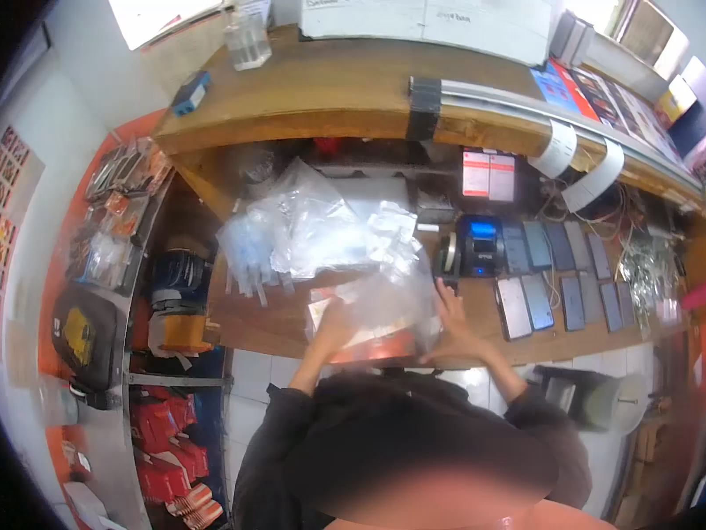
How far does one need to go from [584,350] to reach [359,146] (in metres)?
0.922

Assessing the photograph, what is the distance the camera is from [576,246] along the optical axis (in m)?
0.649

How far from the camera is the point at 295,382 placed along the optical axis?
461mm

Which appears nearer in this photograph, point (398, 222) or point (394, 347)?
point (394, 347)

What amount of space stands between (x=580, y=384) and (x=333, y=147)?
1.385 metres

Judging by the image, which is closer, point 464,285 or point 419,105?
point 419,105

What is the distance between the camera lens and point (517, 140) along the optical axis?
1.173 feet

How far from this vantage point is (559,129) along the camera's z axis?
0.324 meters

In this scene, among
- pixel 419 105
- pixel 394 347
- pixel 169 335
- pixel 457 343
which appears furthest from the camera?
pixel 169 335

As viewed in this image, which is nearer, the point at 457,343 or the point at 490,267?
the point at 457,343

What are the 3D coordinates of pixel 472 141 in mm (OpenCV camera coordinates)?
(195, -207, 387)

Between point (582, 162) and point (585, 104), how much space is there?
0.639ft

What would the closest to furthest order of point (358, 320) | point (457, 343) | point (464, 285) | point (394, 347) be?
point (457, 343), point (358, 320), point (394, 347), point (464, 285)

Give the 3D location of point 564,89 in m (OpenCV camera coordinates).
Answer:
(0.463, -0.402, 0.376)

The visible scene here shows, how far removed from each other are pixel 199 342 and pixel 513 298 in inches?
58.38

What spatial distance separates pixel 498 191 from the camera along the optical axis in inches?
25.52

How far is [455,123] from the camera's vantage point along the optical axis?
0.362 metres

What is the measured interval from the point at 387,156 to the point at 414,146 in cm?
8.3

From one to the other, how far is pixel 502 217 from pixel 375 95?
21.64 inches

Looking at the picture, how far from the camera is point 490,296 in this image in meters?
0.641

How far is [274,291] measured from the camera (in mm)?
687

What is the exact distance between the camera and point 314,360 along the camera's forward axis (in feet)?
1.560

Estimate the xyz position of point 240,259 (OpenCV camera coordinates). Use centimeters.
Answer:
(-32.0, -1.4, 72.2)
